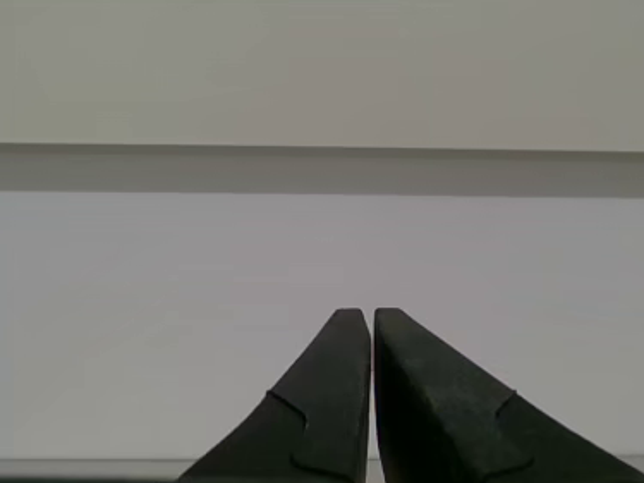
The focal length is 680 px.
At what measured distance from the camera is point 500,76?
504 mm

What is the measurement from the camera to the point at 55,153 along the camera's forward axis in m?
0.541

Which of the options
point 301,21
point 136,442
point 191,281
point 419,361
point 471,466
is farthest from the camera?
point 136,442

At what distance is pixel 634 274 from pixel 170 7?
47.0cm

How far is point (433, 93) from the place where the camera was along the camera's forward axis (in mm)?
504

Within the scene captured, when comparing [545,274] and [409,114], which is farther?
[545,274]

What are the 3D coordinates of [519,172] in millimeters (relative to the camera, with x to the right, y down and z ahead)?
(168, -59, 585)

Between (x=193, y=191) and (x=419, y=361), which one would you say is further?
(x=193, y=191)

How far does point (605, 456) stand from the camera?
61 millimetres

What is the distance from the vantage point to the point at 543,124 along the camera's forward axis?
52.2 cm

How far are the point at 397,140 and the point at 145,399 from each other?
339 mm

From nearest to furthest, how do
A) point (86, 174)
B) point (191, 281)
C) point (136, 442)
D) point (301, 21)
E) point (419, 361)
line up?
1. point (419, 361)
2. point (301, 21)
3. point (86, 174)
4. point (191, 281)
5. point (136, 442)

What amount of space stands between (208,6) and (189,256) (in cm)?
21.8

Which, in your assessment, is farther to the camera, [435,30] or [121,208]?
[121,208]

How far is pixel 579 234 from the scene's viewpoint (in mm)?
612

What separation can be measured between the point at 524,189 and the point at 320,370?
21.37 inches

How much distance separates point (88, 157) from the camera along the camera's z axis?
0.544 metres

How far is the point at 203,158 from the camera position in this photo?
55.4 centimetres

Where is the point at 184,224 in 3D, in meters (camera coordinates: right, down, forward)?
(-0.118, -0.015, 0.575)

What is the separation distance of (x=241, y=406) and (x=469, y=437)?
0.606 m

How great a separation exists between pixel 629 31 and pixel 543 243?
19.5cm

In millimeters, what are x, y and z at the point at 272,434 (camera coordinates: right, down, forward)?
(-5, 18, 65)

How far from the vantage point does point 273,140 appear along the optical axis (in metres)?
0.509
